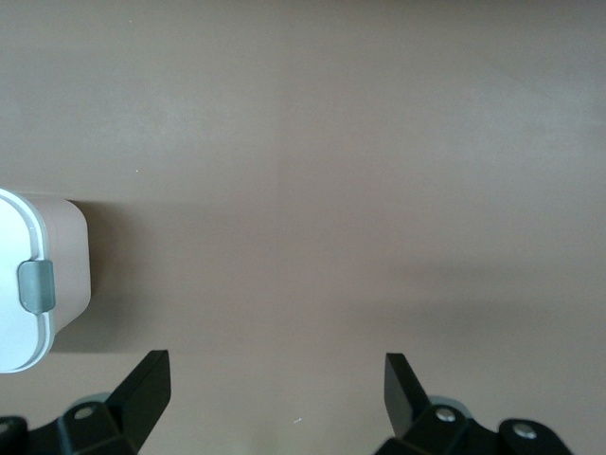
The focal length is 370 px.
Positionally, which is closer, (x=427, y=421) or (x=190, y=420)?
(x=427, y=421)

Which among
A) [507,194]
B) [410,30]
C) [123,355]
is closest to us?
[410,30]

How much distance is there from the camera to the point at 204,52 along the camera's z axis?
0.545 metres

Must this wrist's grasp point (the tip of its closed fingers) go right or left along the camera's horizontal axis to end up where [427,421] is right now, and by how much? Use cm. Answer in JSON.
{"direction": "right", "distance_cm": 4.6}

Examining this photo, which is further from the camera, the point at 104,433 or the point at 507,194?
the point at 507,194

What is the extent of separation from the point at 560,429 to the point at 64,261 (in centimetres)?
84.2

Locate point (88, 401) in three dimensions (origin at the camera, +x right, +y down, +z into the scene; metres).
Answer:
(-0.077, 0.061, 0.129)

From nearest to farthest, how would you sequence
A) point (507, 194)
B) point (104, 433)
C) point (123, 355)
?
point (104, 433), point (507, 194), point (123, 355)

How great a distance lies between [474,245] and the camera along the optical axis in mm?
587

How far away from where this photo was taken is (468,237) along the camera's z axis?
585mm

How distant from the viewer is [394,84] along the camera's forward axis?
1.808 feet

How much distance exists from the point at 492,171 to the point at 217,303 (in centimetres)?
48.9

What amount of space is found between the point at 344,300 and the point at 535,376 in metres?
0.356

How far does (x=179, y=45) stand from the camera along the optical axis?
544 millimetres

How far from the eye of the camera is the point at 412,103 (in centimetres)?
55.5

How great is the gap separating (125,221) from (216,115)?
223mm

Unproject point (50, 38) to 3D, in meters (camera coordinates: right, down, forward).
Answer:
(-0.381, -0.285, 0.544)

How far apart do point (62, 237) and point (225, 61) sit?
341 mm

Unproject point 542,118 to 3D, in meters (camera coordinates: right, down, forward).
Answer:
(0.363, -0.169, 0.557)

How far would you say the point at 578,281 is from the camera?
23.38 inches

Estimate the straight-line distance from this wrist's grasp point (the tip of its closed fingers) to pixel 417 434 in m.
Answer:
0.076

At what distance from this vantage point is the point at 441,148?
564 mm

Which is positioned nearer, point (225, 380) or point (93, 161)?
point (93, 161)

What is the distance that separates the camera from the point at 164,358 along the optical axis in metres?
0.142

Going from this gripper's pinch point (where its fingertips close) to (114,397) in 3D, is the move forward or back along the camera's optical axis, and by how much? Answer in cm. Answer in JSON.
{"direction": "back", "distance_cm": 4.6}

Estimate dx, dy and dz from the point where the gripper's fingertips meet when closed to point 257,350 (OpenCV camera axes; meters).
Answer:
(-0.070, 0.144, 0.451)

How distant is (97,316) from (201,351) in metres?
0.183
